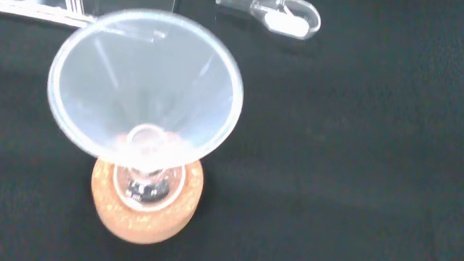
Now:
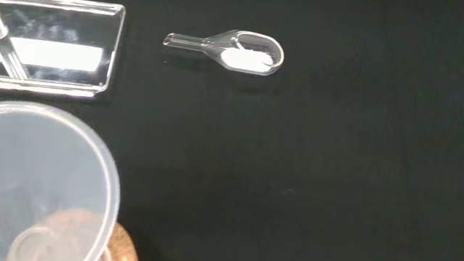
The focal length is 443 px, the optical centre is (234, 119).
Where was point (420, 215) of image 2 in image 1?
[427, 165]
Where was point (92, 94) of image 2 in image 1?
[154, 38]
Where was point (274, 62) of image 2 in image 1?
[311, 28]
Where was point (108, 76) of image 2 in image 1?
hidden
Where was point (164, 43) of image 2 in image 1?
[217, 1]
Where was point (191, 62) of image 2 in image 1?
[239, 21]
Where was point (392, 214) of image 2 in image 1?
[404, 161]
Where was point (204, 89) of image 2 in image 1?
[250, 45]
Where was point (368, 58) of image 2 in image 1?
[389, 34]
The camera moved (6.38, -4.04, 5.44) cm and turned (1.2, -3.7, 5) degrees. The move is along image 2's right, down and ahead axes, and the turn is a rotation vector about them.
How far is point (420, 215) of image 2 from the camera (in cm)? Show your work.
In image 1: (427, 165)
Lens distortion: small
Without the rotation = (427, 165) rotated by (-1.2, 3.7, -5) degrees = (466, 157)
Parallax in y = 157 − 215 = -58 px
Pixels from centre = 157 − 119 = 38 px
Depth = (focal length × move down − pixels from centre × move ahead) ÷ parallax = (443 × (-4.04) − 38 × 5.44) ÷ (-58) = (-1789.72 − 206.72) ÷ (-58) = -1996.44 ÷ (-58) = 34.4 cm
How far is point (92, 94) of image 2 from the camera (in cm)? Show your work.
In image 1: (154, 38)
Lens distortion: small
Without the rotation = (154, 38) rotated by (-1.2, 3.7, -5) degrees = (177, 54)
Parallax in x = 177 − 92 = 85 px
Pixels from centre = 177 − 234 = -57 px
Depth = (focal length × move right − pixels from centre × move ahead) ÷ parallax = (443 × 6.38 − (-57) × 5.44) ÷ 85 = (2826.34 − (-310.08)) ÷ 85 = 3136.42 ÷ 85 = 36.9 cm
